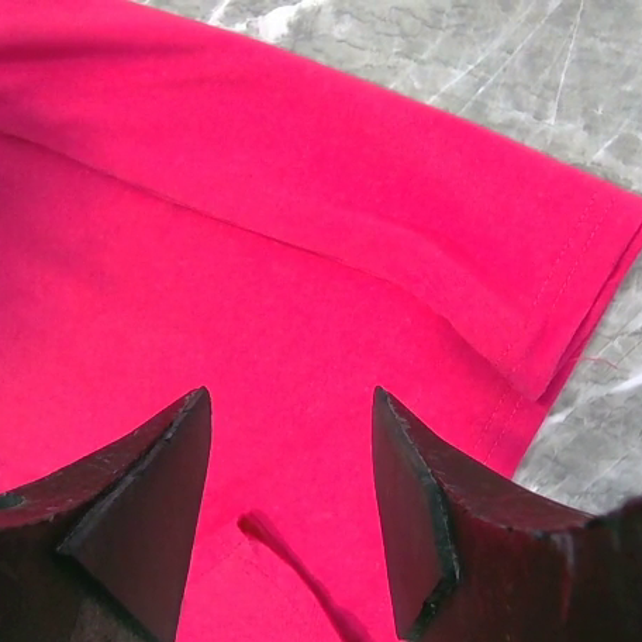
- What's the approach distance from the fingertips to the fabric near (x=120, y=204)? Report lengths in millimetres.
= 141
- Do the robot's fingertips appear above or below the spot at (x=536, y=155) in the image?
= below
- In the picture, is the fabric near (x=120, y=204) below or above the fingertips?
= above
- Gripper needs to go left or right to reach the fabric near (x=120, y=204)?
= left
